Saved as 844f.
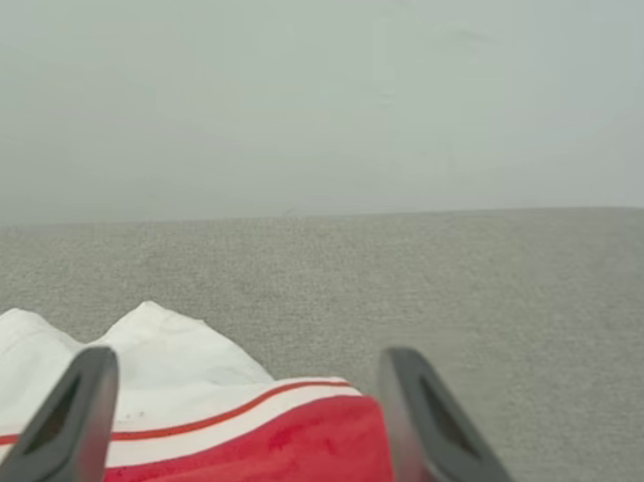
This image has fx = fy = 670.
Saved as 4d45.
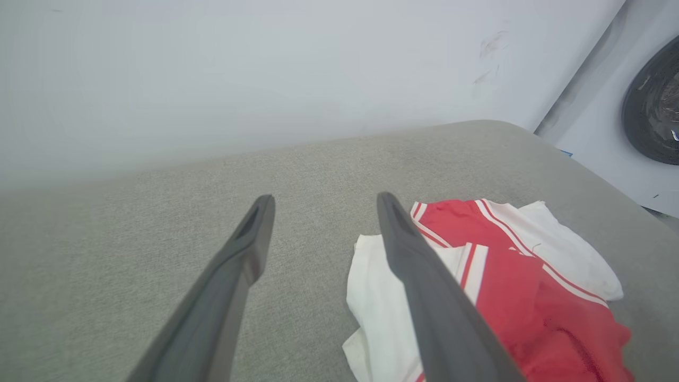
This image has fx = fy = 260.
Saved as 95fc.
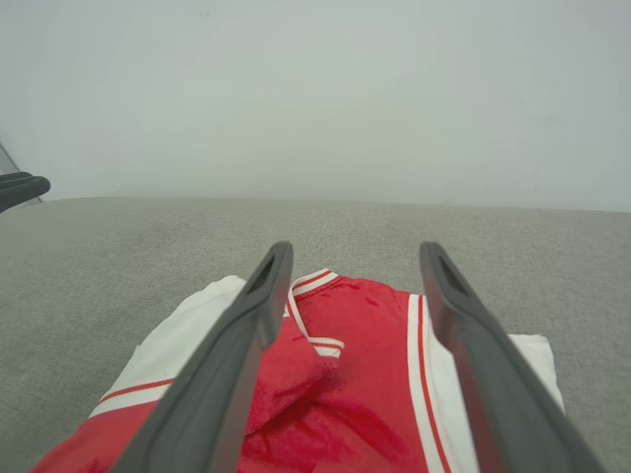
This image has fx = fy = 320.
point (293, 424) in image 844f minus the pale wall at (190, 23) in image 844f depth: -12.3in.
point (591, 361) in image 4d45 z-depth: 7.1in.
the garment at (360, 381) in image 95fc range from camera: 8.9in.
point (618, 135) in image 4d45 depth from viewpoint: 33.1in.
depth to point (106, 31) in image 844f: 21.4in.
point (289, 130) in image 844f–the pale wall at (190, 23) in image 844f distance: 4.8in.
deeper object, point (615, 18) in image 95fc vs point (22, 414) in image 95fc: Point (615, 18) in image 95fc.
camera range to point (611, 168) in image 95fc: 18.7in.
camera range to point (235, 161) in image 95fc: 26.4in.
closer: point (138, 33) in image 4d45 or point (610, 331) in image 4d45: Point (610, 331) in image 4d45.
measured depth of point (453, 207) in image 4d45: 12.4in.
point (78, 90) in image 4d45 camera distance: 14.5in.
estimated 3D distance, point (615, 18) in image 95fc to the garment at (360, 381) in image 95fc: 22.3in.
